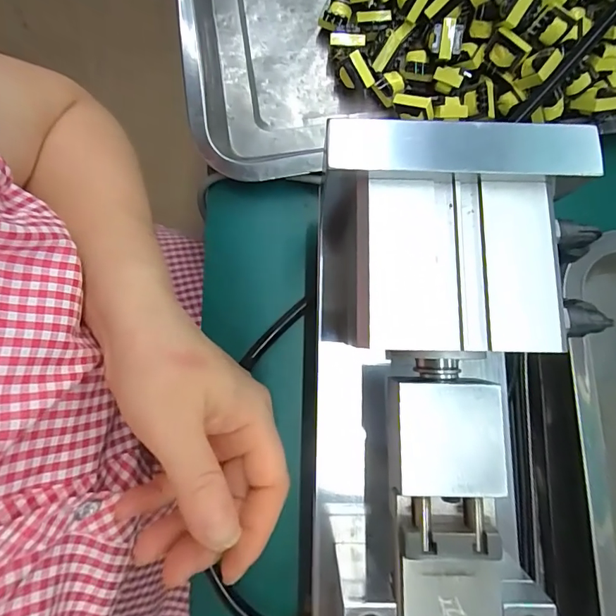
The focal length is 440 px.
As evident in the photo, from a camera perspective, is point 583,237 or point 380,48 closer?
point 583,237

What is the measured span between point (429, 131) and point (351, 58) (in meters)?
0.16

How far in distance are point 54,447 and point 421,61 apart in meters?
0.31

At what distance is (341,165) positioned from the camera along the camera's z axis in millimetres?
148

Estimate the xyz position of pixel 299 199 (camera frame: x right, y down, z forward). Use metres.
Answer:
(-0.006, -0.077, 0.290)

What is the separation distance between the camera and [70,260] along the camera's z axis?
0.699ft

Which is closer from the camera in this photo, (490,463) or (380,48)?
(490,463)

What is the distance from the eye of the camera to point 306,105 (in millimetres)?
291

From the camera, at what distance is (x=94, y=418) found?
23.6 cm

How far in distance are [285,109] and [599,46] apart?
0.21 m

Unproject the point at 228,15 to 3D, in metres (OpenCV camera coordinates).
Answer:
(-0.058, -0.217, 0.292)

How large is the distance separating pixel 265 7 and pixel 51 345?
0.27 meters

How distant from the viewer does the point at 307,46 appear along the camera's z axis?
29.4 centimetres

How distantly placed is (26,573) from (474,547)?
0.597 ft

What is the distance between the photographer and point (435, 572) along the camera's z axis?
7.04 inches

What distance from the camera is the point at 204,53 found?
11.14 inches

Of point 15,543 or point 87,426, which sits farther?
point 87,426

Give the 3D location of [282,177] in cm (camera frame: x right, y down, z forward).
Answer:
(-1.6, -8.6, 27.2)

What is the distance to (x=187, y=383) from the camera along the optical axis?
0.640 ft

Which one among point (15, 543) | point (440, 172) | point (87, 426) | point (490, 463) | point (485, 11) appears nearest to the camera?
point (440, 172)

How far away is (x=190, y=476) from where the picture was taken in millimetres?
187

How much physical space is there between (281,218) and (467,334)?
0.18 meters

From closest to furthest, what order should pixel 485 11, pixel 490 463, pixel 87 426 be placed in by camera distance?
pixel 490 463 → pixel 87 426 → pixel 485 11
